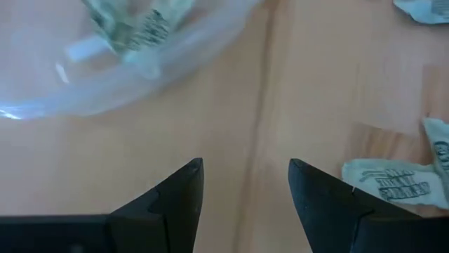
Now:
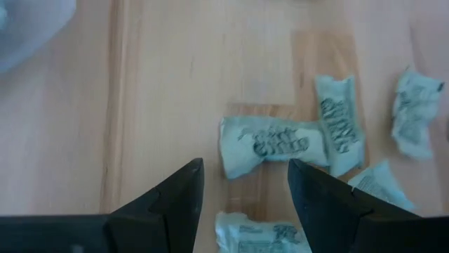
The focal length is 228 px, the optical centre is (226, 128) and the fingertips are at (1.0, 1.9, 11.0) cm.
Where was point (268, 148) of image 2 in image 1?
[392, 192]
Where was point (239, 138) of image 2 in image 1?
[361, 180]
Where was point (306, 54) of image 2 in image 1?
[436, 93]
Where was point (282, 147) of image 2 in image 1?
[404, 191]
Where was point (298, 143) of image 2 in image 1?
[419, 186]
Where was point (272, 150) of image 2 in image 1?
[396, 194]
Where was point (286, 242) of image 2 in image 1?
out of view
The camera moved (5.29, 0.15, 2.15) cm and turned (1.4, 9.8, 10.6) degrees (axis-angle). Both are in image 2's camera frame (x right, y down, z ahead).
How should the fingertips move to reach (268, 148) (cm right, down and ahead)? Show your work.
In image 1: (392, 192)
Lens distortion: small
Without the rotation = (392, 192) rotated by (-1.4, -9.8, -10.6) degrees = (347, 166)
Parallax in x = 347 - 268 = 79 px
Pixels from centre = 347 - 226 = 121 px
Depth = (focal length · move right - pixels from centre · move ahead) / parallax = (228 · 5.29 - 121 · 2.15) / 79 = (1206.12 - 260.15) / 79 = 945.97 / 79 = 12.0 cm
Right of the camera = (x - centre x) · depth / focal length = (268 - 226) · 12.0 / 228 = 2.2 cm
Down from the camera = (y - centre y) · depth / focal length = (148 - 128) · 12.0 / 228 = 1.1 cm
Offset = (right, down, depth) - fingertips = (2.2, 1.1, 12.0) - (1.0, 1.9, 11.0) = (1.2, -0.8, 1.0) cm
Between the fingers? maybe
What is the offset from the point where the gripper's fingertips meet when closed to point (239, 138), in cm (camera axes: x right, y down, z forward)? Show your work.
In image 1: (361, 180)
Lens distortion: small
Without the rotation = (361, 180) rotated by (-1.4, -9.8, -10.6) degrees = (320, 161)
Parallax in x = 320 - 239 = 81 px
Pixels from centre = 320 - 226 = 94 px
Depth = (focal length · move right - pixels from centre · move ahead) / parallax = (228 · 5.29 - 94 · 2.15) / 81 = (1206.12 - 202.1) / 81 = 1004.02 / 81 = 12.4 cm
Right of the camera = (x - centre x) · depth / focal length = (239 - 226) · 12.4 / 228 = 0.7 cm
Down from the camera = (y - centre y) · depth / focal length = (138 - 128) · 12.4 / 228 = 0.5 cm
Offset = (right, down, depth) - fingertips = (0.7, 0.5, 12.4) - (1.0, 1.9, 11.0) = (-0.3, -1.4, 1.4) cm
Between the fingers? no
